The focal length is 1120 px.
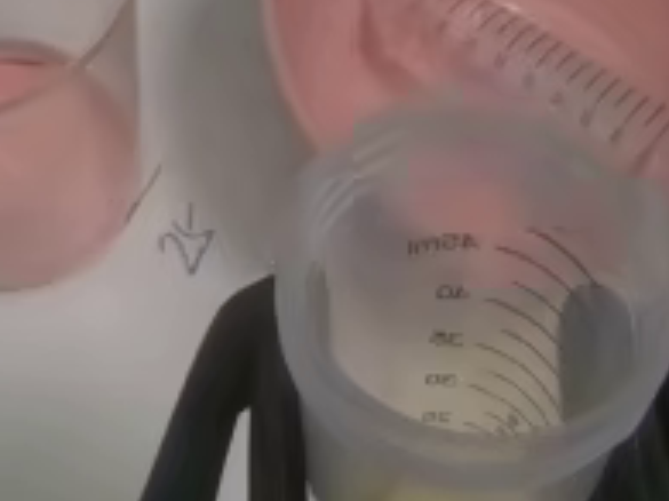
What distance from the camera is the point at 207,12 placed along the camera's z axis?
0.34 metres

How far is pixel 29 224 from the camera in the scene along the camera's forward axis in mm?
262

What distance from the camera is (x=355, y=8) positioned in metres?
0.32

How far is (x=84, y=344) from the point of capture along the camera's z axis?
0.984ft

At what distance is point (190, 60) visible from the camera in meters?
0.34

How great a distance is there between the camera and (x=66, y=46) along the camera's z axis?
1.058ft

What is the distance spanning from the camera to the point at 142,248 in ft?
1.02

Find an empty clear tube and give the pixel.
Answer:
[578,77]

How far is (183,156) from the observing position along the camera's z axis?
0.32 m
